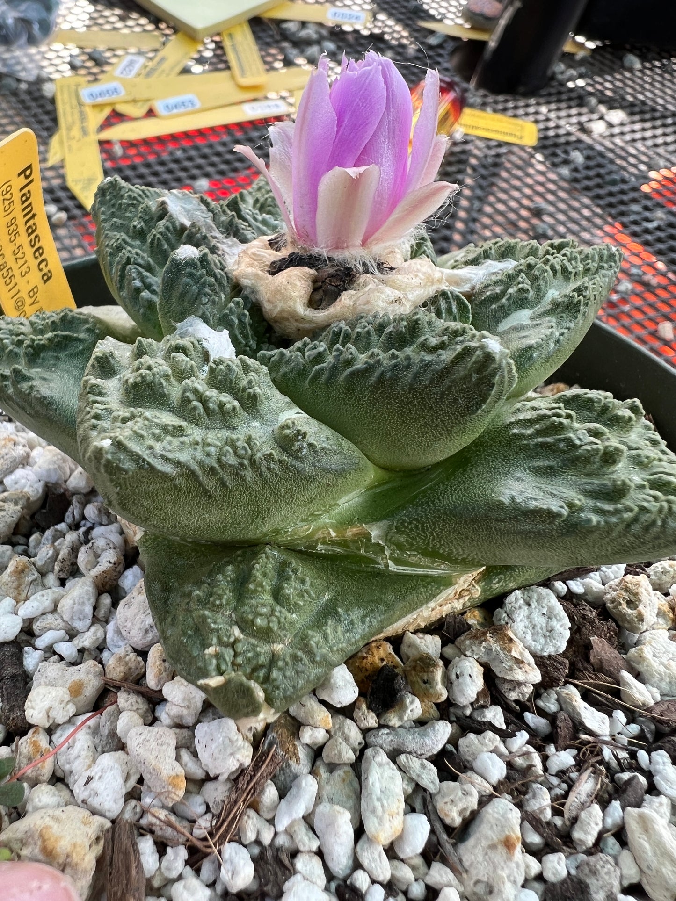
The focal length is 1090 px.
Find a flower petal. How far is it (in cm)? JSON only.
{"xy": [311, 149], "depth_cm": 17.4}
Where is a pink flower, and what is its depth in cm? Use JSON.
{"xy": [356, 158], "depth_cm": 17.4}
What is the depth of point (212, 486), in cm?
15.4
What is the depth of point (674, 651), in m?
0.206
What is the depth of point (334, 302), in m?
0.182
